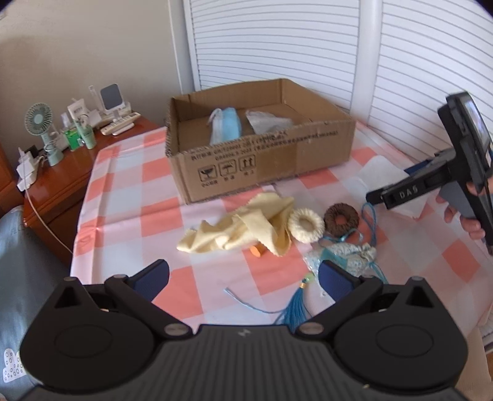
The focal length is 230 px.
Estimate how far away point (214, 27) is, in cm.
65.9
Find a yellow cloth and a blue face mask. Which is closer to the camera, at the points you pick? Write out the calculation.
Yellow cloth: at (243, 225), depth ≈ 22.8 cm
Blue face mask: at (230, 128), depth ≈ 35.2 cm
Comparison: 22.8 < 35.2
Answer: yellow cloth
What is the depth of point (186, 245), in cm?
24.1
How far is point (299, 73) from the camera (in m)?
0.557
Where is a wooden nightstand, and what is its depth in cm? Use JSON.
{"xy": [71, 173], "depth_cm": 48.9}
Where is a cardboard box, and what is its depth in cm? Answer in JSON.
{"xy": [308, 154], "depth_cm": 29.1}
